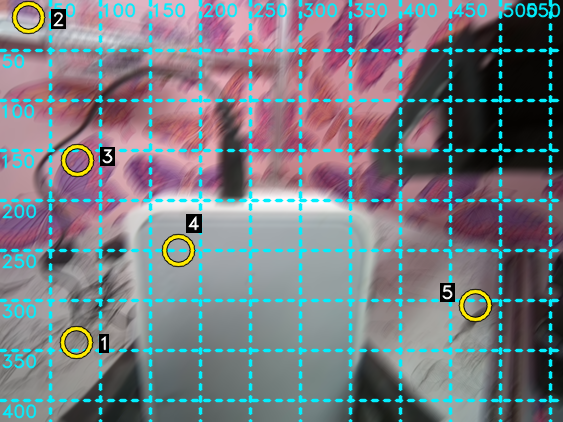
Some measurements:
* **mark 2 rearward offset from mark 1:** 0.089 m
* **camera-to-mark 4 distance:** 0.062 m
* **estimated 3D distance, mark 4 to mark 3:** 0.619 m
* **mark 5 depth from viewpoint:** 0.435 m
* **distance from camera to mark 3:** 0.483 m
